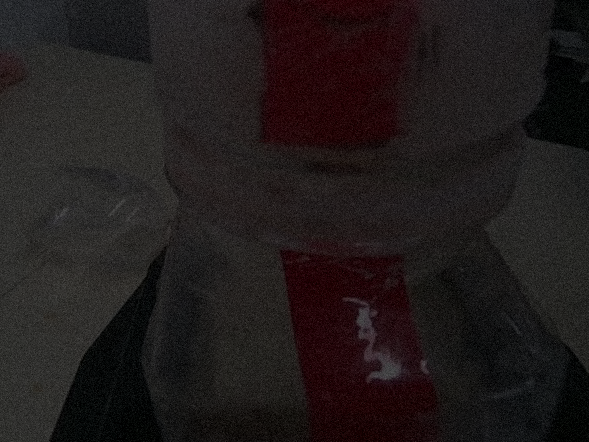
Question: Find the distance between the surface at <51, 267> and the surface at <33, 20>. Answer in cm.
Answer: Around 56.4 centimetres

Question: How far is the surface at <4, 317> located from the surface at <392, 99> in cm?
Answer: Around 30.1 centimetres

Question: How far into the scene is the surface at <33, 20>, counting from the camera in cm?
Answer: Around 72.8 centimetres

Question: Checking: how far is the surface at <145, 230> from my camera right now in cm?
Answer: Around 32.7 centimetres

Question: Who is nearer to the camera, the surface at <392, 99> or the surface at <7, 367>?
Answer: The surface at <392, 99>

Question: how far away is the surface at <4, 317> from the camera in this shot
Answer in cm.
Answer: Around 29.1 centimetres

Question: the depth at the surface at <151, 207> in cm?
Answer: Around 32.9 centimetres

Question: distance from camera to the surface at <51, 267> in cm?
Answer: Around 32.9 centimetres

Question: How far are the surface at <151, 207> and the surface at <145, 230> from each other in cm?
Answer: Around 1.6 centimetres

